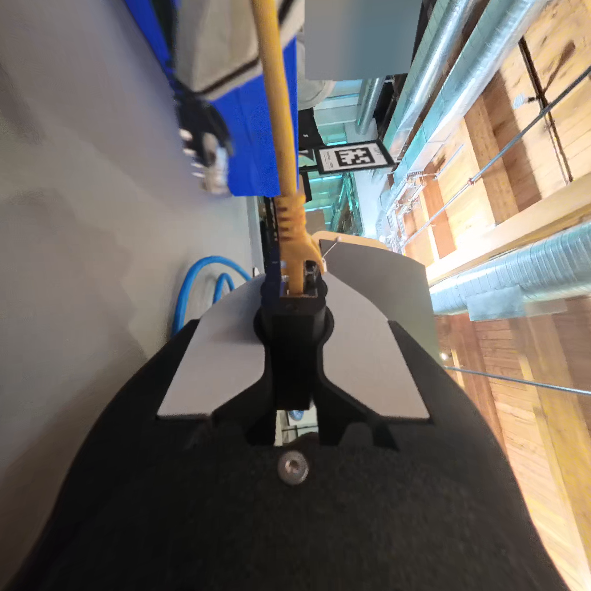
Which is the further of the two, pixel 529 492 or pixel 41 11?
pixel 529 492

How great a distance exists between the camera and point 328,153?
1110 mm

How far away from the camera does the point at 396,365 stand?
7.6 cm

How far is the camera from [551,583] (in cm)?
3.9

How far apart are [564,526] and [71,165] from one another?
5.011 m

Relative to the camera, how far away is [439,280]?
3942 mm

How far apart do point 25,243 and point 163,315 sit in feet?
0.256

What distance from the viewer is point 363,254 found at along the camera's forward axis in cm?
53.1

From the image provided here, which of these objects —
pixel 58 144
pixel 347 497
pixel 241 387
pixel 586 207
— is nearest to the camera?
pixel 347 497

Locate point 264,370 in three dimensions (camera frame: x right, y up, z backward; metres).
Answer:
(-0.009, -0.022, -0.073)

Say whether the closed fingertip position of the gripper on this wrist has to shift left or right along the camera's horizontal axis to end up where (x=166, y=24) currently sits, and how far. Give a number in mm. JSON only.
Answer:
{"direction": "left", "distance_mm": 36}

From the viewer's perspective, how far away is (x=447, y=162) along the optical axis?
13.441ft

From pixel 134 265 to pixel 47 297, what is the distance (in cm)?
4.9

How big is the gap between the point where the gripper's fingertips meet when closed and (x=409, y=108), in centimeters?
487.2

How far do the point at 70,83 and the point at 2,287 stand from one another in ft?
0.300

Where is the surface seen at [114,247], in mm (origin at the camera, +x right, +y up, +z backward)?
(-84, 22, -115)

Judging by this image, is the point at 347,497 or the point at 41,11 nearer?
the point at 347,497

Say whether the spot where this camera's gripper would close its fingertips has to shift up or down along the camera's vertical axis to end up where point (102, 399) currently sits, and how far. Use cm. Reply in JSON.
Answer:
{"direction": "down", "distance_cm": 5.1}

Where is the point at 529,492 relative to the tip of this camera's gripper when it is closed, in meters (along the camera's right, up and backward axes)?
(3.112, -2.634, -3.157)

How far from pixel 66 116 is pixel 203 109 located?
0.064 meters

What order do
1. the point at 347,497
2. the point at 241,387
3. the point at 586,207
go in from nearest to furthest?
the point at 347,497 < the point at 241,387 < the point at 586,207

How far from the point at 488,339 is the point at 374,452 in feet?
15.303

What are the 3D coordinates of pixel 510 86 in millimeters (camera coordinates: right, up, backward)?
(2461, 2391, -2842)

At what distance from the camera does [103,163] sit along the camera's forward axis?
4.54 inches

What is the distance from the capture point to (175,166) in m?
0.193

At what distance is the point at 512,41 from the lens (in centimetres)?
229.4
